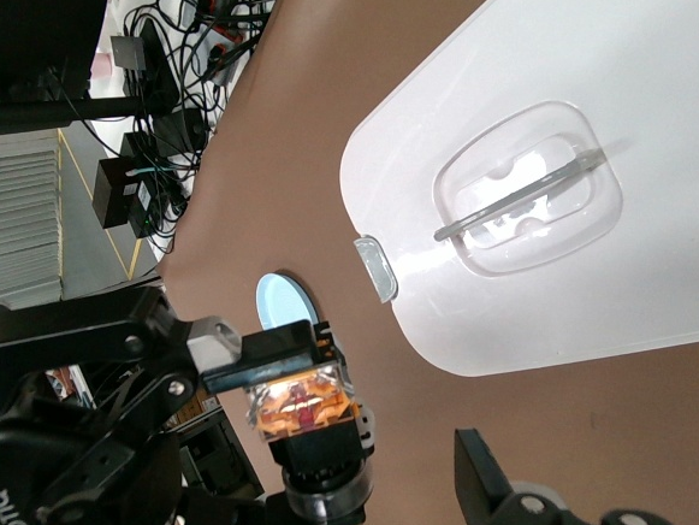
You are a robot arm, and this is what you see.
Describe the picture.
A white lid with a clear handle lies on a brown table beside a small light blue round object, with black robot parts in front and tangled cables behind.

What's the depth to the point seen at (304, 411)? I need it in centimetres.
17.6 centimetres

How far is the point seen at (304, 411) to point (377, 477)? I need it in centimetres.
73.1 centimetres

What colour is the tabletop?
The tabletop is brown.

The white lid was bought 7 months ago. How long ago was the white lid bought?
The white lid was bought 7 months ago.

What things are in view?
White lid, blue round object, robot arm parts, cables, brown surface

